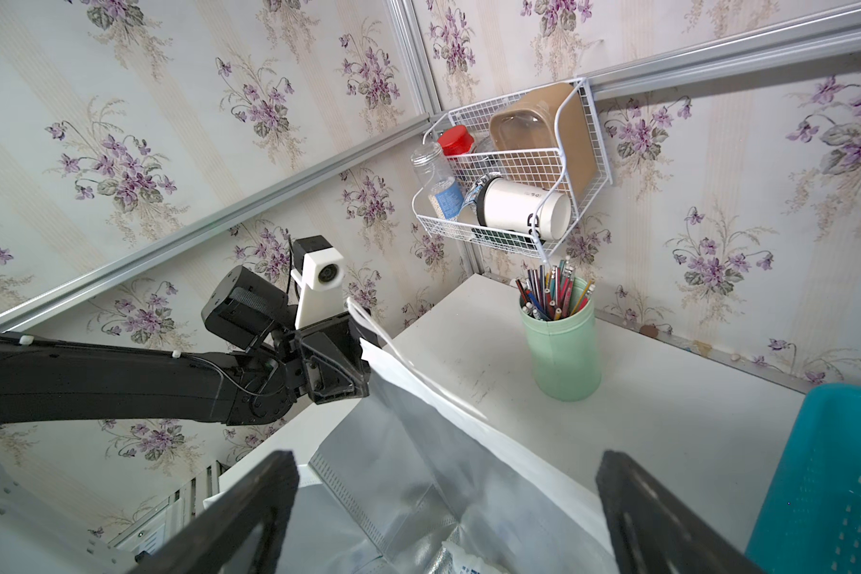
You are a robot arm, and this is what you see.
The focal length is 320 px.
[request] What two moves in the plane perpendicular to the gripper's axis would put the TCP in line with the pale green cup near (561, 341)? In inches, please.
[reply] right 6.3, down 6.9
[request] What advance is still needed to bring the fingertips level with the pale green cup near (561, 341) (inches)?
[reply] 11.9
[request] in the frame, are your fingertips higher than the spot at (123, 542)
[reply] yes
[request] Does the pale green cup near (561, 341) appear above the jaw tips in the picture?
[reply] yes
